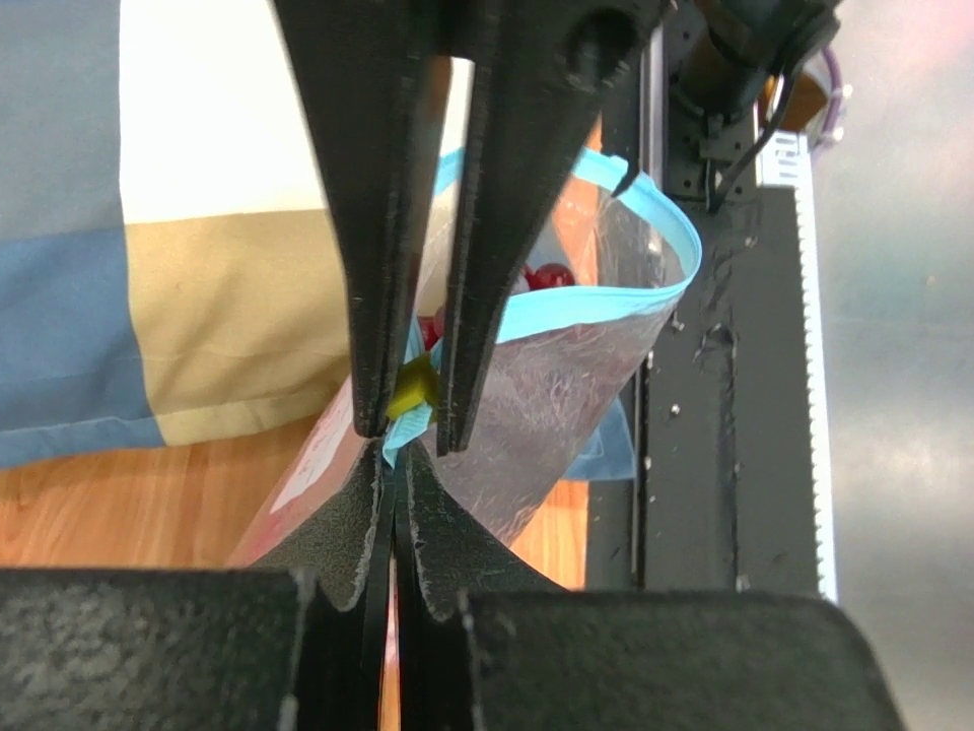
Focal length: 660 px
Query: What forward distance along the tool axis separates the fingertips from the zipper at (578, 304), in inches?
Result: 1.3 inches
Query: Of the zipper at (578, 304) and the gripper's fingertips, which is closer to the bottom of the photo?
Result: the gripper's fingertips
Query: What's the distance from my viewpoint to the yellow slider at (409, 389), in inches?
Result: 4.9 inches
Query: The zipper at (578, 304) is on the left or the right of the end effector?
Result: right
